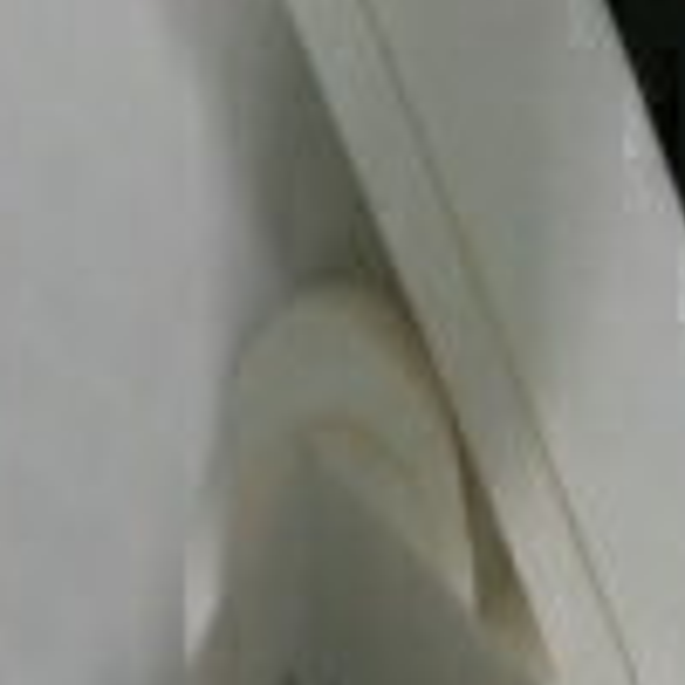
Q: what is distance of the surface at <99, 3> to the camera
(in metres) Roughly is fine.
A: Depth: 0.14 metres.
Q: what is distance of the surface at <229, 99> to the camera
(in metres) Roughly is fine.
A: Depth: 0.14 metres.
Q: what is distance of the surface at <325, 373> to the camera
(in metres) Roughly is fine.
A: Depth: 0.13 metres.
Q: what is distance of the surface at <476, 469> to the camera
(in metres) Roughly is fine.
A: Depth: 0.13 metres.
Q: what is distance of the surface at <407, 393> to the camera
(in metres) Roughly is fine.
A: Depth: 0.12 metres.
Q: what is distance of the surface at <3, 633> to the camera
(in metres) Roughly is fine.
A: Depth: 0.14 metres.
